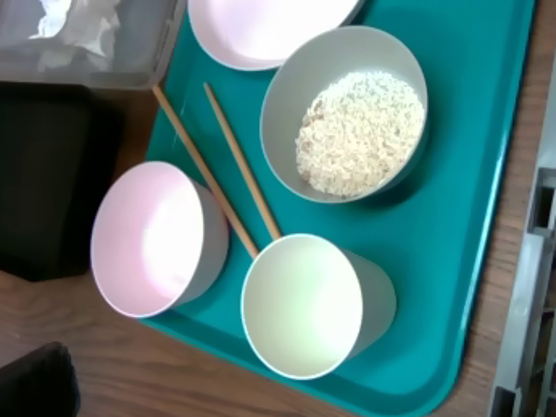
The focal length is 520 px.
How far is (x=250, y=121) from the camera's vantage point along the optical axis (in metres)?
0.434

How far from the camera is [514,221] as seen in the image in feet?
1.024

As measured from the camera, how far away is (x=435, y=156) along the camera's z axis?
1.130 ft

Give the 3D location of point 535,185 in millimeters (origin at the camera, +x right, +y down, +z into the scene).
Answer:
(112, -10, 217)

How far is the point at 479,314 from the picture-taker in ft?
1.039

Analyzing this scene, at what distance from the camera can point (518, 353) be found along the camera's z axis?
0.211m

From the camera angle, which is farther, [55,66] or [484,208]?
[55,66]

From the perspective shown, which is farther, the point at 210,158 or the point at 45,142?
the point at 45,142

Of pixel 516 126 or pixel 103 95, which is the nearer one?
pixel 516 126

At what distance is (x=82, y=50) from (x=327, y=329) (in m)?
0.306

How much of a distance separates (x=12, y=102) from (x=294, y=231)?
0.425 m

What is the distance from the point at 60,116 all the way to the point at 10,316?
21.6 cm

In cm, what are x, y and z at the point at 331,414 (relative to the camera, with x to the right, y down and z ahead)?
(3.7, 14.1, 36.4)

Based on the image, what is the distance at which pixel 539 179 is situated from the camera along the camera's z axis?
22.0 centimetres

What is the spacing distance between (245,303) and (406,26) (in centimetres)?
22.7

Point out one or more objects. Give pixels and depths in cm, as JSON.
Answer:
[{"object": "chopsticks", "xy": [205, 169], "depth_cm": 43.8}, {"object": "empty white bowl", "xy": [149, 235], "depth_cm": 46.2}, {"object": "black tray", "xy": [16, 176], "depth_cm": 60.5}, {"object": "small cup", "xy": [302, 303], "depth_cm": 30.8}, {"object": "rice grains", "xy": [361, 136], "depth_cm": 36.0}]

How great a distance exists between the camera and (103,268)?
17.26 inches

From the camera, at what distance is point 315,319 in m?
0.303
